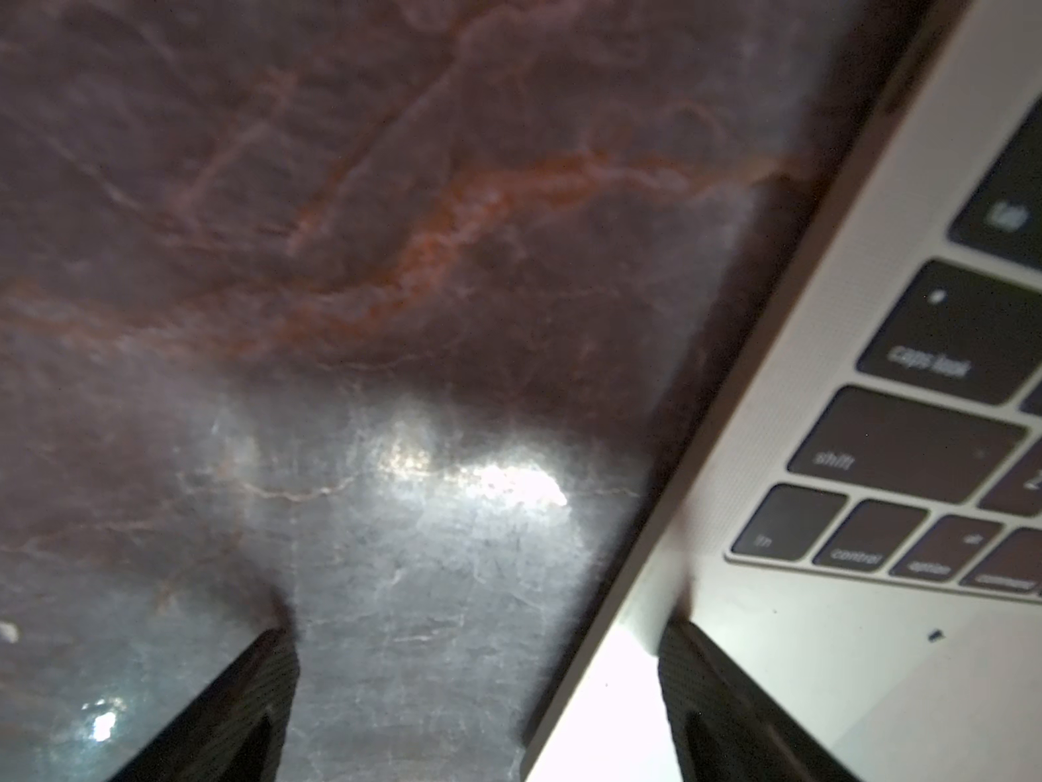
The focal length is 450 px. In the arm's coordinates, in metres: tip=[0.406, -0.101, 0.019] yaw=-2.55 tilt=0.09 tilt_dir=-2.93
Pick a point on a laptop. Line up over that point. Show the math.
Laptop: pixel (877, 537)
Going straight down, the gripper lands at: (477, 620)
Gap right in the image ≈ 0.078 m
Gap up in the image ≈ 0.026 m
Image right, in the arm's axes = (cos(yaw), sin(yaw)) = (cos(-2.55), sin(-2.55)) = (-0.830, -0.558)
Image up, in the arm's axes = (-sin(yaw), cos(yaw)) = (0.558, -0.830)
Move = gap right · image right + gap up · image up = 0.078 · (-0.830, -0.558) + 0.026 · (0.558, -0.830) = (-0.050, -0.065) m
New position = tip + move = (0.406, -0.101) + (-0.050, -0.065) = (0.356, -0.166) m
Length of the move = √((-0.050)² + (-0.065)²) = 0.082 m
Lined up to begin with (within 0.02 m)? 0.082 ≥ 0.02, so no
